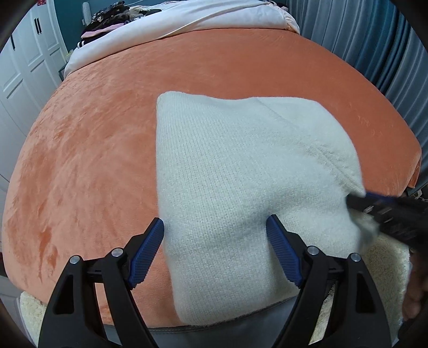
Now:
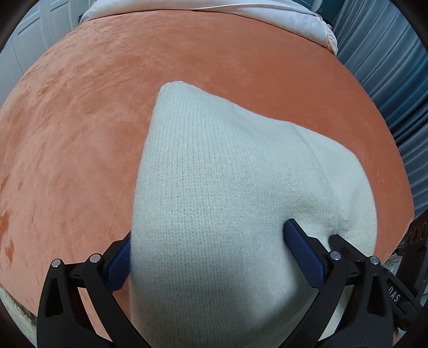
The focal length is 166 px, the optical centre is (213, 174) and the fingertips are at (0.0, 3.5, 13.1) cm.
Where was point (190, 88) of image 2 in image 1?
[176, 93]
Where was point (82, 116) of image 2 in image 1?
[103, 140]
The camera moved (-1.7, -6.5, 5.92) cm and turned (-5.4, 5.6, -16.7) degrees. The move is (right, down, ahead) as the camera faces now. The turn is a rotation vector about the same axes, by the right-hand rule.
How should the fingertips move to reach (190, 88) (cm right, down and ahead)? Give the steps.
In image 1: (176, 93)
Lens distortion: too large to triangulate
Depth by eye ~ 15.3 cm
Right of the camera ~ -2.4 cm
Down from the camera ~ -8.8 cm
Offset = (right, down, depth) - fingertips = (-2.4, -8.8, 15.3) - (0.0, 3.5, 13.1) = (-2.4, -12.3, 2.2) cm
Between the fingers? no
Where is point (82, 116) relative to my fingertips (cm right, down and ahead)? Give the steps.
In image 1: (103, 140)
Lens distortion: noticeable, but triangulation still works here
With the camera's turn undone = (103, 140) rotated by (5.4, -5.6, 16.7) degrees = (93, 84)
Disparity in y = 84 - 116 = -32 px
Pixels from centre = 84 - 174 = -90 px
Depth = (focal length * move down - pixels from centre * move ahead) / disparity = (166 * (-6.5) - (-90) * 5.92) / (-32) = (-1079 - (-532.8)) / (-32) = -546.2 / (-32) = 17.1 cm
Right of the camera ~ -18.9 cm
Down from the camera ~ -8.4 cm
Offset = (right, down, depth) - fingertips = (-18.9, -8.4, 17.1) - (0.0, 3.5, 13.1) = (-18.9, -11.9, 4.0) cm
Between the fingers? no
